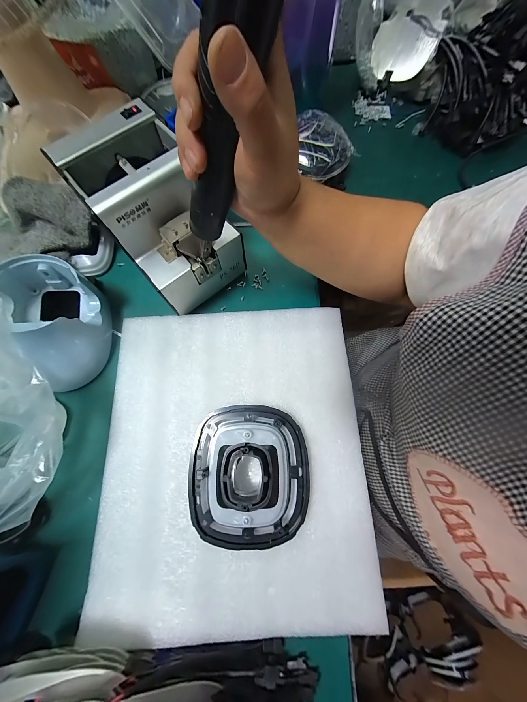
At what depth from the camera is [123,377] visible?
0.313m

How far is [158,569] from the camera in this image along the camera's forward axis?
251 mm

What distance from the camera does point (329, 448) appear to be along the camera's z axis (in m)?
0.279

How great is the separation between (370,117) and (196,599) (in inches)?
31.67

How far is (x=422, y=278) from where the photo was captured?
0.782 feet

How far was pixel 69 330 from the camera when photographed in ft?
0.924

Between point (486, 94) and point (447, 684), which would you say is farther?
point (447, 684)

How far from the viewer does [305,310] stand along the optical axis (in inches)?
12.94

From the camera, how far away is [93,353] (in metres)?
0.311

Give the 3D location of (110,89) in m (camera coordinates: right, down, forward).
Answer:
(-0.294, -0.502, 0.448)

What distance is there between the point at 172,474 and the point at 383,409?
278mm

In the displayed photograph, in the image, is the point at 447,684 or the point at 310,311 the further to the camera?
the point at 447,684

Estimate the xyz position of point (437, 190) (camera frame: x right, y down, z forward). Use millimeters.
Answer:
(322, -297, 432)

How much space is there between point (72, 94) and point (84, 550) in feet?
2.176

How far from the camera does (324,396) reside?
0.966 feet

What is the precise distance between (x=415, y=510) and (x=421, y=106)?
27.69 inches

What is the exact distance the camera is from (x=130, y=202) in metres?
0.233

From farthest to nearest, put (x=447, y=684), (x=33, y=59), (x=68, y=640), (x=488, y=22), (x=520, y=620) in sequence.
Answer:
(x=447, y=684), (x=488, y=22), (x=33, y=59), (x=68, y=640), (x=520, y=620)

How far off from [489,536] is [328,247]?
269 millimetres

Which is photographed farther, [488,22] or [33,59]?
[488,22]

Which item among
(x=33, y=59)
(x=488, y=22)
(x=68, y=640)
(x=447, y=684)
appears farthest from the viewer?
(x=447, y=684)

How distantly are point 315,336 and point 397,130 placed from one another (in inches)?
18.45

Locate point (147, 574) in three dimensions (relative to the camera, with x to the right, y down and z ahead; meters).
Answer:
(-0.124, 0.239, 0.249)
